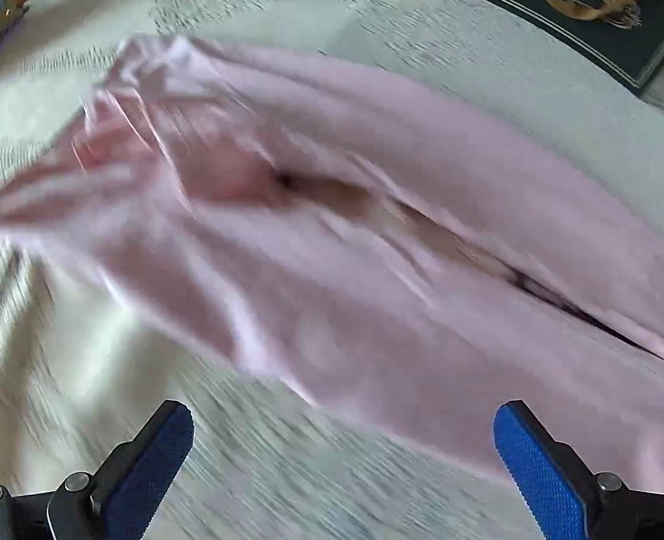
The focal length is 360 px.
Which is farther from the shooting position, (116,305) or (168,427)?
(116,305)

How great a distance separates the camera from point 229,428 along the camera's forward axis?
14.5cm

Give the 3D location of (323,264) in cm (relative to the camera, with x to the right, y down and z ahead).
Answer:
(-0.4, -0.3, 17.3)

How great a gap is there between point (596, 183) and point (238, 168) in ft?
0.854

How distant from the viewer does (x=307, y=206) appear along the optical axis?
178mm

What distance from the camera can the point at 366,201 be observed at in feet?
0.623

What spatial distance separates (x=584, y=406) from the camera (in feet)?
0.510

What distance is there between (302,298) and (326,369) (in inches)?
1.36

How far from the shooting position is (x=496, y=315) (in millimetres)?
173

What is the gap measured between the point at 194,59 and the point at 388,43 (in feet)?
0.526

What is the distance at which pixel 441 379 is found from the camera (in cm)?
15.9

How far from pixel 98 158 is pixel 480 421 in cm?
26.1

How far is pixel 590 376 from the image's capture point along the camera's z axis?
16.3cm

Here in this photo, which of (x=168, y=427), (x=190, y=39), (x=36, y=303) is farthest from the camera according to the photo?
(x=190, y=39)

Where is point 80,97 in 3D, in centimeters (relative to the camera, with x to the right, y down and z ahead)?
(-21.2, -15.0, 22.7)

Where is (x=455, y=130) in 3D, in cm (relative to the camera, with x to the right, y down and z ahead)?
(8.3, -9.7, 22.6)

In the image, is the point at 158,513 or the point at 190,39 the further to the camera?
the point at 190,39

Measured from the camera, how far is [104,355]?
0.496 feet

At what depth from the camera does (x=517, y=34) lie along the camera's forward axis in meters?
0.309

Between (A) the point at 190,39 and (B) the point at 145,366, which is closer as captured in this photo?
(B) the point at 145,366

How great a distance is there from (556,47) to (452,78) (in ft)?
0.695

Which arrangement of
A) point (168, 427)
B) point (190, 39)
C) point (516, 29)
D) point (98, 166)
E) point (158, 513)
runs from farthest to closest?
point (516, 29)
point (190, 39)
point (98, 166)
point (158, 513)
point (168, 427)

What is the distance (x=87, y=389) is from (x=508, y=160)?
0.288 m
